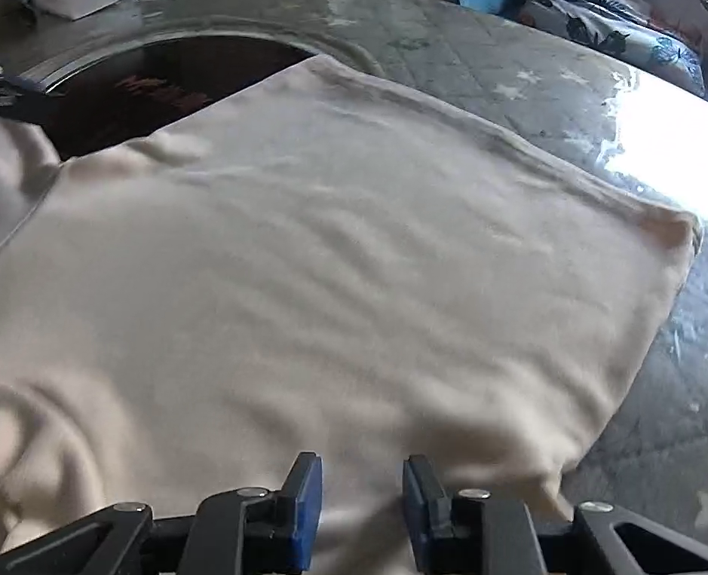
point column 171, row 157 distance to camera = 29.2 centimetres
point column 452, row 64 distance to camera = 41.6 centimetres
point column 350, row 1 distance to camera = 52.4 centimetres
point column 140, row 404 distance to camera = 17.8 centimetres
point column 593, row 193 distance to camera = 29.6 centimetres
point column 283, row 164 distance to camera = 29.0 centimetres
